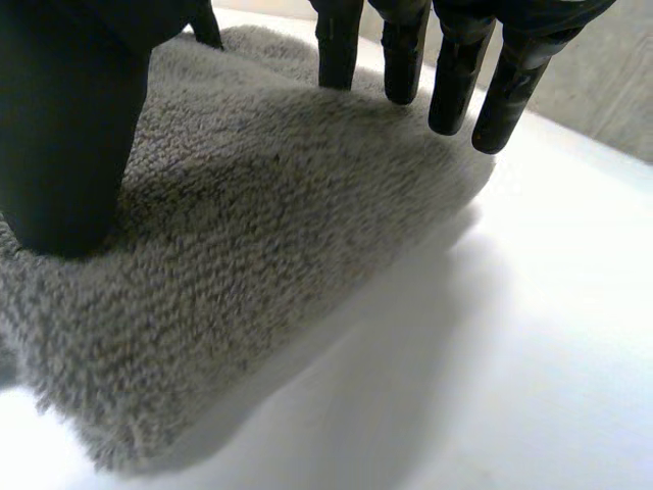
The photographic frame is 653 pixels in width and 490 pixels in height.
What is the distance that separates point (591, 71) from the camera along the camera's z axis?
51.7cm

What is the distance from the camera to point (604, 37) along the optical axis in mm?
499

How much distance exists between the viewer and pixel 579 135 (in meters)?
0.534

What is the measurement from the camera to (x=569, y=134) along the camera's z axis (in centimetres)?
52.5

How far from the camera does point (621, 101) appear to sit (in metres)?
0.501

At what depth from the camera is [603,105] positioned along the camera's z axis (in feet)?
1.694

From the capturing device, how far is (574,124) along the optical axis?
21.46 inches
